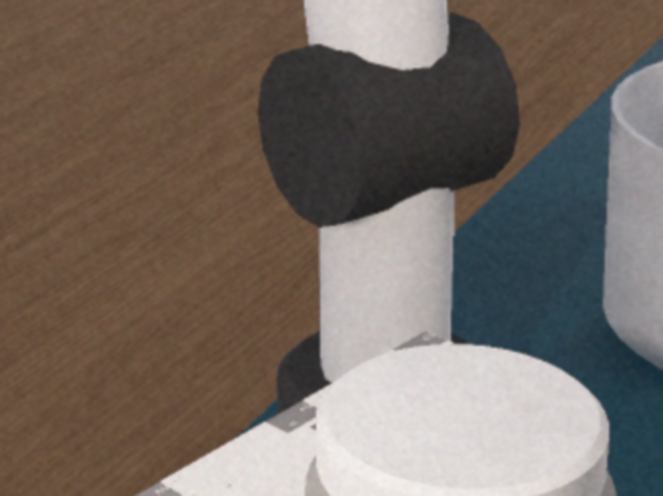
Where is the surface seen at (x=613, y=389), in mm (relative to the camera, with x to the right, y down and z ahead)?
(115, 57, 639)

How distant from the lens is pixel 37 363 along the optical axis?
222.2 centimetres

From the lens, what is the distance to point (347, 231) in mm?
541

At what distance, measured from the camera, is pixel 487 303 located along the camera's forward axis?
707 millimetres

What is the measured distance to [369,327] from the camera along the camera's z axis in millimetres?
553

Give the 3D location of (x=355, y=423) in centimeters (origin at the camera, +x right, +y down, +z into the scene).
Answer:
(0.5, 3.9, 34.3)

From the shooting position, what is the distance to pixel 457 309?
2.303 feet

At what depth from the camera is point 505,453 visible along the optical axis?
33.2 centimetres

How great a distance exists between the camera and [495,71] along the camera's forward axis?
532 millimetres

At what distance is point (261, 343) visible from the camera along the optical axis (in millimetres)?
2273

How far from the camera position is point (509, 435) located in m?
0.338
